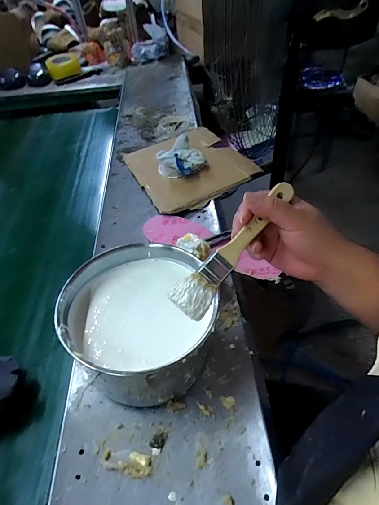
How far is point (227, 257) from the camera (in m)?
0.287
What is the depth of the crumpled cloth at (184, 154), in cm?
68.7
